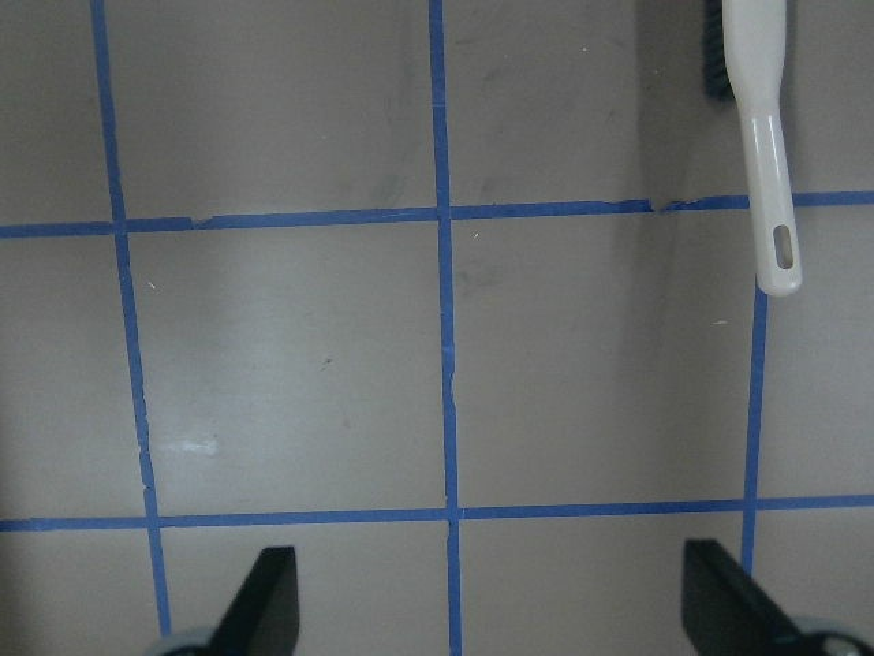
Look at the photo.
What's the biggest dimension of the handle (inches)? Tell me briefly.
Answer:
Probably 4.8 inches.
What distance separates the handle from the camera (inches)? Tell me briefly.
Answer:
About 15.4 inches.
